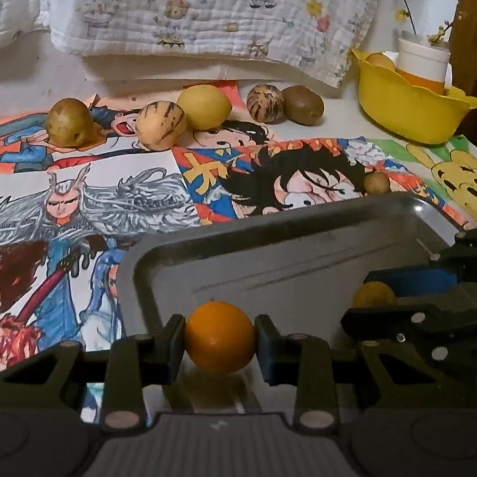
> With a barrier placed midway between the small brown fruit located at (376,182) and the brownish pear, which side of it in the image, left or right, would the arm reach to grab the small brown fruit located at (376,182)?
right
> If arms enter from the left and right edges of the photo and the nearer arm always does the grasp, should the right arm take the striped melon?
no
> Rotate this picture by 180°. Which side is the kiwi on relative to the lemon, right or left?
left
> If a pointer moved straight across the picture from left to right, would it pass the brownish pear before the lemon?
yes
